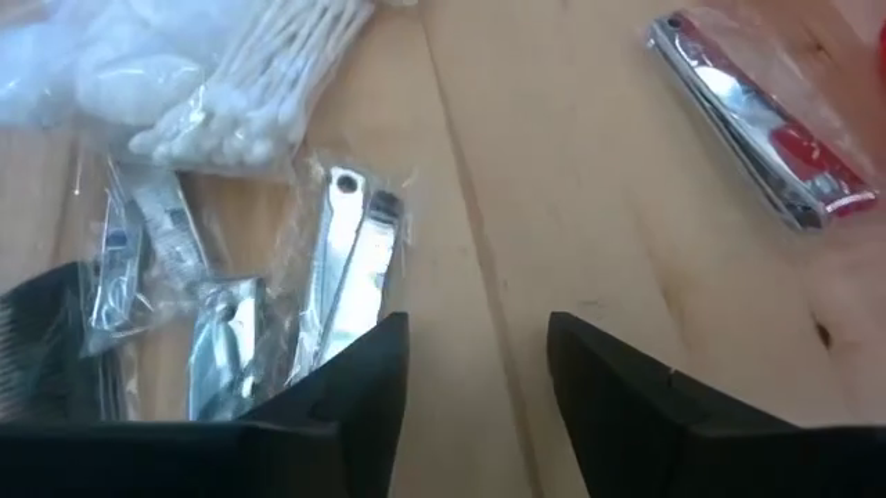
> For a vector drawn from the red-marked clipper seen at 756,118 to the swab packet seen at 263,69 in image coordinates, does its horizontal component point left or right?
left
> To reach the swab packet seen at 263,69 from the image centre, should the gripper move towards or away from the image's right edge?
away from
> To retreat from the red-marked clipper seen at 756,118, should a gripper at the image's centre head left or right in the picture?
left
